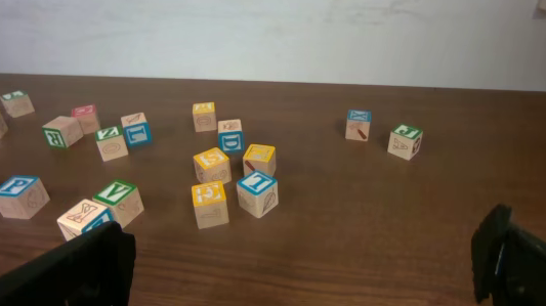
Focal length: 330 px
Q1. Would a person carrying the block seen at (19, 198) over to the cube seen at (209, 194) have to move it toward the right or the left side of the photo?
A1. right

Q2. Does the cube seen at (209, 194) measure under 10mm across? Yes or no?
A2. no

